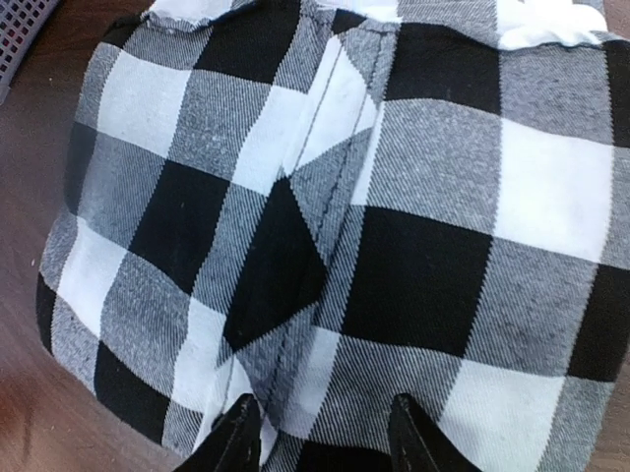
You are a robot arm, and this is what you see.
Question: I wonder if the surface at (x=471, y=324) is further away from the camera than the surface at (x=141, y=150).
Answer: No

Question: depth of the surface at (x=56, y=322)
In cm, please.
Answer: I'd say 11.7 centimeters.

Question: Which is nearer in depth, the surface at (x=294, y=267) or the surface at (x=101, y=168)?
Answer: The surface at (x=294, y=267) is the nearer one.

